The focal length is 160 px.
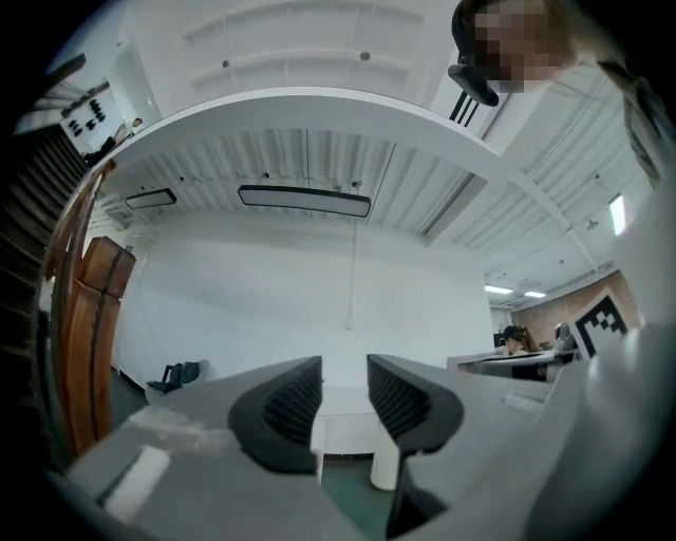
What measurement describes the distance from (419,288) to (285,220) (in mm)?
1804

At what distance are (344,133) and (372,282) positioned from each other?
54.65 inches

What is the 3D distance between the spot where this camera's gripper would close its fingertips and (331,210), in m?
1.38

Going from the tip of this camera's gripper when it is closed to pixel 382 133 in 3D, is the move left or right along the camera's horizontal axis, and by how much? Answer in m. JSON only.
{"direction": "right", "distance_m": 0.252}

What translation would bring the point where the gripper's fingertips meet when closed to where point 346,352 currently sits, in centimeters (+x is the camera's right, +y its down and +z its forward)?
(3.3, 66.8, 124.9)

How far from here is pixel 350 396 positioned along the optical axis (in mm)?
1188

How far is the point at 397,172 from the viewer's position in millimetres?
1256

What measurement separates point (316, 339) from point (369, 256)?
41.42 inches

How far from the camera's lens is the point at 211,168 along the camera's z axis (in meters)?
1.22

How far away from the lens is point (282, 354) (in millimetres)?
1275

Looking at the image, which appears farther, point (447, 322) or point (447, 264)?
point (447, 264)

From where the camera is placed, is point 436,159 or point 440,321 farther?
point 440,321

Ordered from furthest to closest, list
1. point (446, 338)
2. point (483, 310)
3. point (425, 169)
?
point (483, 310)
point (446, 338)
point (425, 169)

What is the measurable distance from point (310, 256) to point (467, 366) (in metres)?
2.11

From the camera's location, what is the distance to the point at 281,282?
5.051ft

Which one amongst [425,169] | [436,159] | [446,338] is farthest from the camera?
[446,338]

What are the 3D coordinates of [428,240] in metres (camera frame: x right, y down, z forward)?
(1.129, -0.434, 1.921)

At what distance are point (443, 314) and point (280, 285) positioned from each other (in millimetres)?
1813

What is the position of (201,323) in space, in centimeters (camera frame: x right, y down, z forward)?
(-141.7, 50.9, 124.7)

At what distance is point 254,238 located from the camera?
1704mm

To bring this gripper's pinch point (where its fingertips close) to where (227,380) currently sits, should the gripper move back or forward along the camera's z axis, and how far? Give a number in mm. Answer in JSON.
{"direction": "back", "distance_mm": 48}

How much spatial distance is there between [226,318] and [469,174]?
267.5 cm

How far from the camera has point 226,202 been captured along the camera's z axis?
1702 mm

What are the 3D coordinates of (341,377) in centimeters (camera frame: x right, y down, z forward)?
(-0.7, 92.7, 126.1)

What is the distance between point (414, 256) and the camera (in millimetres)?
1878

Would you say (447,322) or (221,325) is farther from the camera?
(447,322)

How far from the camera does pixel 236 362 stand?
117.4cm
